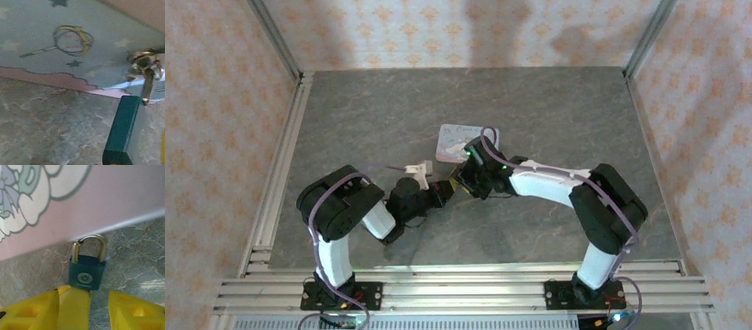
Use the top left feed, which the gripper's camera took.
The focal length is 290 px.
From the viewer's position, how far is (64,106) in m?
0.14

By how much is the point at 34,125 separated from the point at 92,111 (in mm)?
39

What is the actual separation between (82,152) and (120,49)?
57 mm

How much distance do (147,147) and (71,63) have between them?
95 millimetres

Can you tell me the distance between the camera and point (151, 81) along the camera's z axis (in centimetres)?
10.9

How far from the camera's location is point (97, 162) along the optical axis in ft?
0.46

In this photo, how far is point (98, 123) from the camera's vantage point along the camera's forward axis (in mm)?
152

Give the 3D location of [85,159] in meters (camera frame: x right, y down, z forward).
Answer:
(0.001, 0.036, 0.135)

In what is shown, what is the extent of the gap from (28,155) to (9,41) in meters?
0.05

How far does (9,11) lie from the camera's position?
75 millimetres

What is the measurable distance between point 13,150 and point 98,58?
0.05 meters

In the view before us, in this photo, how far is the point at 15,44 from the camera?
92 millimetres

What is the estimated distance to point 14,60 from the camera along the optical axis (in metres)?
0.10

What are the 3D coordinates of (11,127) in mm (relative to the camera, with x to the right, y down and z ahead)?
(-27, 17, 112)

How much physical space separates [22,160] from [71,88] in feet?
0.14

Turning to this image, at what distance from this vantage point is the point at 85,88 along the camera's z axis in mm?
144

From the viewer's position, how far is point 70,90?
144 millimetres

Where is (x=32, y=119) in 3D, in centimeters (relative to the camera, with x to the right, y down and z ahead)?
(-2.0, 1.5, 12.1)
